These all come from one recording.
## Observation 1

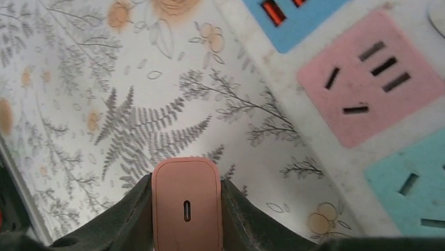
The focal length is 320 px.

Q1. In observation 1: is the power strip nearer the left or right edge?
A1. right

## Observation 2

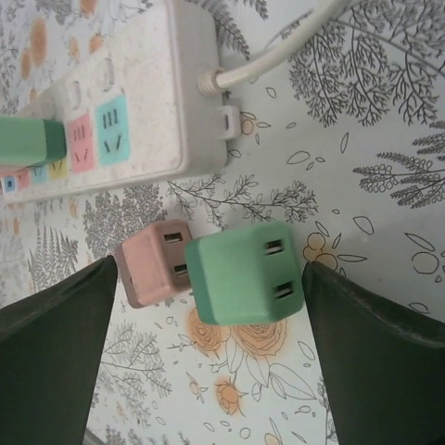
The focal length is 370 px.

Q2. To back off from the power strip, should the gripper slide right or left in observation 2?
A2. right

